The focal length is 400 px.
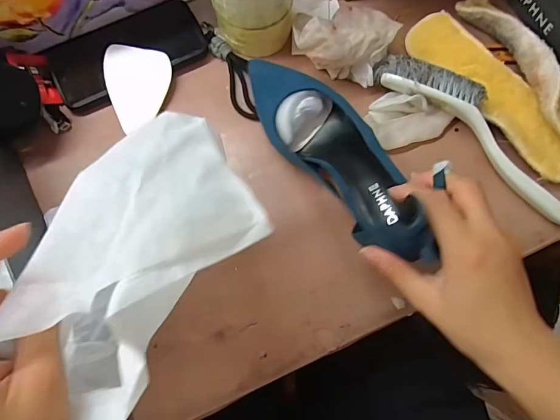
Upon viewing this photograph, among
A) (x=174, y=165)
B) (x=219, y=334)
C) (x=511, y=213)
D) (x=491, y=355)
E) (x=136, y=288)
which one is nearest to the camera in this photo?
(x=136, y=288)

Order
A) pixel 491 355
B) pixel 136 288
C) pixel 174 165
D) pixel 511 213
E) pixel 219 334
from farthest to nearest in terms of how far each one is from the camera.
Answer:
pixel 511 213
pixel 219 334
pixel 491 355
pixel 174 165
pixel 136 288

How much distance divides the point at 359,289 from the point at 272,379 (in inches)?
4.44

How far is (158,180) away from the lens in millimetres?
199

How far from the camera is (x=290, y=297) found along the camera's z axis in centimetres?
37.3

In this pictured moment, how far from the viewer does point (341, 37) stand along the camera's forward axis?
38.8 centimetres

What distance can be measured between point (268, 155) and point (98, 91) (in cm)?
19.6

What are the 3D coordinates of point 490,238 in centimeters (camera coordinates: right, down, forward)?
(12.8, 1.8, 24.8)

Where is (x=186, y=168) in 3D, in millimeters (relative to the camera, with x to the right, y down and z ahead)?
(-50, -22, 209)

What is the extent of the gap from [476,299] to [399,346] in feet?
0.723

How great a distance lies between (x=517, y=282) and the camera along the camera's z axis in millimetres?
251

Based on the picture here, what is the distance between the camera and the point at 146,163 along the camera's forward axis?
7.99 inches

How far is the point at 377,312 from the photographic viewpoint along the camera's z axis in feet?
1.187

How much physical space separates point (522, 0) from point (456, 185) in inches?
12.57

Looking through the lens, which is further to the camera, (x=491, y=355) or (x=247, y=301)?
(x=247, y=301)

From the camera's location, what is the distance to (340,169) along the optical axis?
367 mm

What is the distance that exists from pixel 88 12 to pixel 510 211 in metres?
0.484

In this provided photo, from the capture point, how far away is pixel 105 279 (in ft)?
0.614

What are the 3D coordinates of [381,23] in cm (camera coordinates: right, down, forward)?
(9.8, -18.1, 39.2)

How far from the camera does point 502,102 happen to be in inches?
16.44

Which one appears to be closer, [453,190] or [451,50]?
[453,190]

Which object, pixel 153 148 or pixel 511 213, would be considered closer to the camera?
pixel 153 148

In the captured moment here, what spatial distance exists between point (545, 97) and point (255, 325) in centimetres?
35.5
